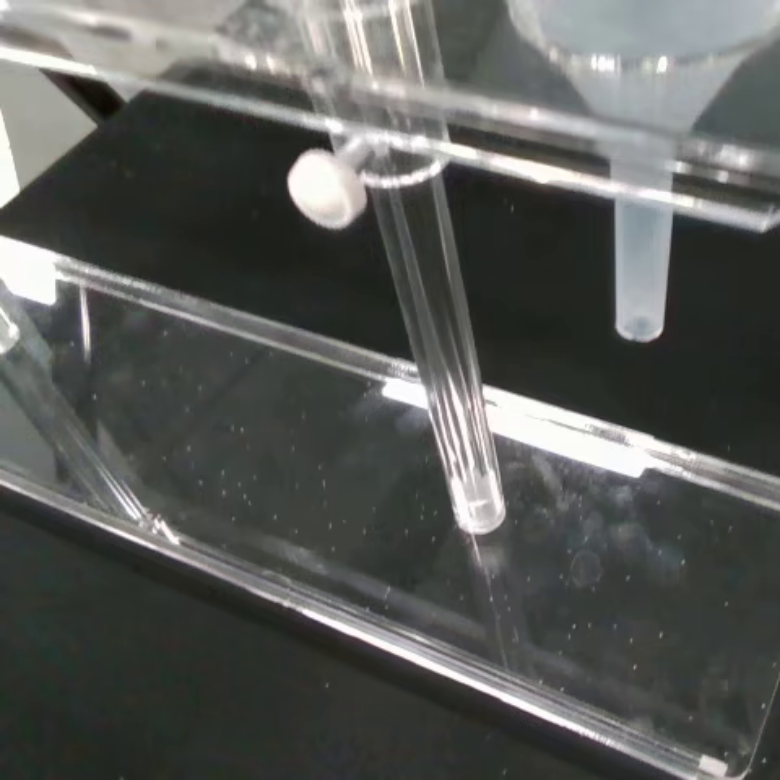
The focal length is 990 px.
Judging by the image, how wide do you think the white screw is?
Approximately 0.5 in.
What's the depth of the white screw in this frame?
Approximately 7.1 in.
